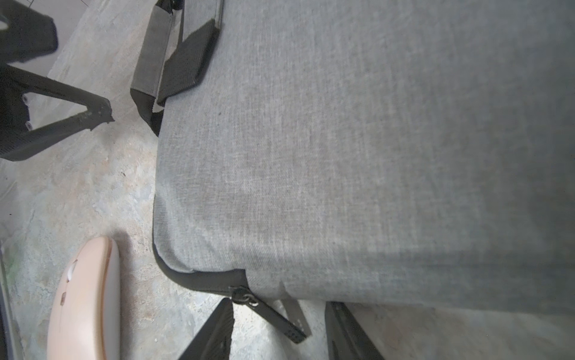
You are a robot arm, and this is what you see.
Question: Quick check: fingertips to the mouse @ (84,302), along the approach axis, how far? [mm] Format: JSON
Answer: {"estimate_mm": 26}

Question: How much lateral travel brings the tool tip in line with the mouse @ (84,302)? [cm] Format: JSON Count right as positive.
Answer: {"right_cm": -13.8}

